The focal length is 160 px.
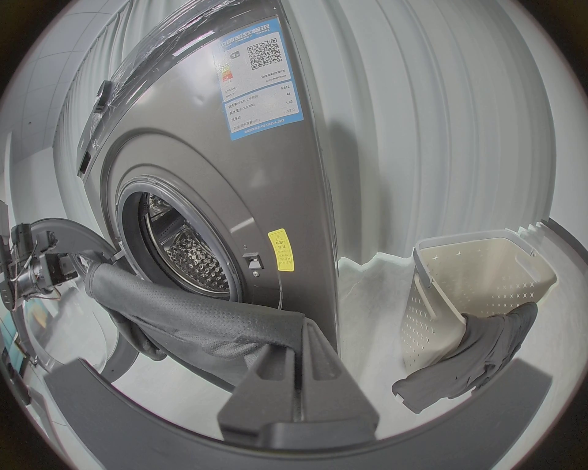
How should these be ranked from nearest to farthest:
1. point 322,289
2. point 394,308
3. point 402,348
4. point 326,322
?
point 322,289 < point 326,322 < point 402,348 < point 394,308

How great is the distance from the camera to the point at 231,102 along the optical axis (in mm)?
110

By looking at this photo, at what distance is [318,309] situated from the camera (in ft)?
0.708

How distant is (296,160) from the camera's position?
129mm

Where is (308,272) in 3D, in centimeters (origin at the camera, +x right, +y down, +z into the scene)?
(1.6, 4.5, 18.5)

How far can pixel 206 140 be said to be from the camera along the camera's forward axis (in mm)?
131

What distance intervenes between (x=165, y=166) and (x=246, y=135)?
127mm

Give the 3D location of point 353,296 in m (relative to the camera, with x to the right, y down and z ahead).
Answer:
(0.261, 0.276, 0.662)

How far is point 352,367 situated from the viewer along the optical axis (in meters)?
0.393

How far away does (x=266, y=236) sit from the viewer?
0.564ft

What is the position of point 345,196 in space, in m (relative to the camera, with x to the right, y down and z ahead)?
(0.228, -0.172, 0.688)

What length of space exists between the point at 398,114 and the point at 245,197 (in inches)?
28.63

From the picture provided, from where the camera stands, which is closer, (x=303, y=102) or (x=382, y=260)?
(x=303, y=102)

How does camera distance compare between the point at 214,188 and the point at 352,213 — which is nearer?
the point at 214,188

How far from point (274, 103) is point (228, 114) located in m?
0.044

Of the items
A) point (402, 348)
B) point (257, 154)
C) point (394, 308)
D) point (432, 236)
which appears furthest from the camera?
point (432, 236)

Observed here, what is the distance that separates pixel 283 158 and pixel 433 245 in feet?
1.387

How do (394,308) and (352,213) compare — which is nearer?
(394,308)

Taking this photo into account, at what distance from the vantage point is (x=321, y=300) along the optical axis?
20.6cm

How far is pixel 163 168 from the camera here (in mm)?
162

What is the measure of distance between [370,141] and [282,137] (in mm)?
626

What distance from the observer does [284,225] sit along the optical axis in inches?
6.34

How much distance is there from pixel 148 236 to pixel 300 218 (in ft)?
1.393
